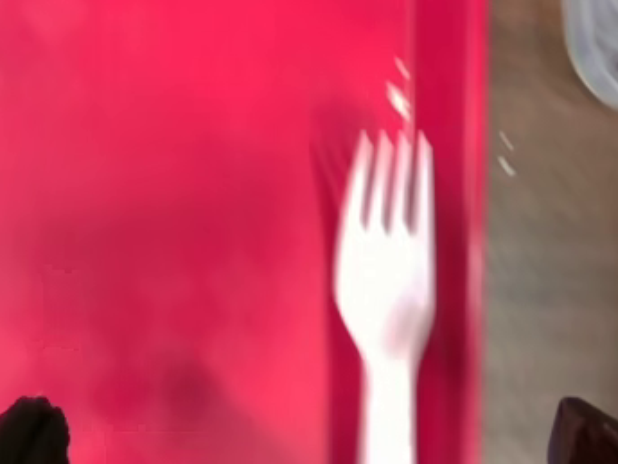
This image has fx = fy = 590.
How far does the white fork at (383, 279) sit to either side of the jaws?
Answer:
right 19mm
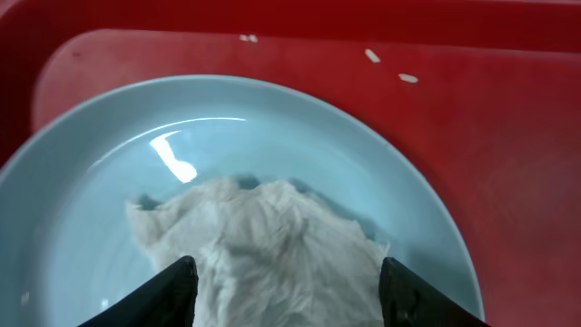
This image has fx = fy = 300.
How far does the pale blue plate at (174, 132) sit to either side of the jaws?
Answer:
left 44mm
